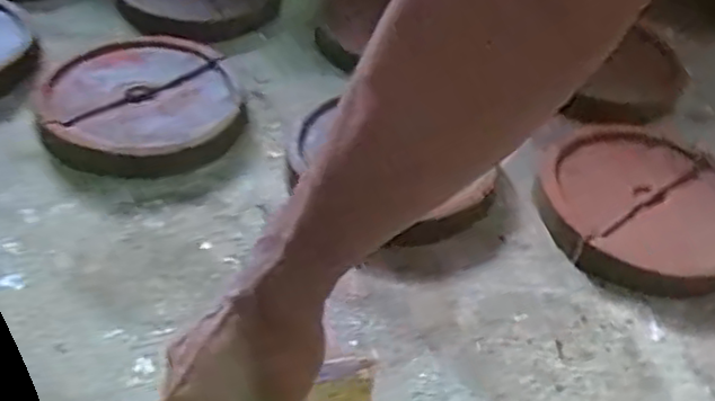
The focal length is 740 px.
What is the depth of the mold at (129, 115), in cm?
73.0
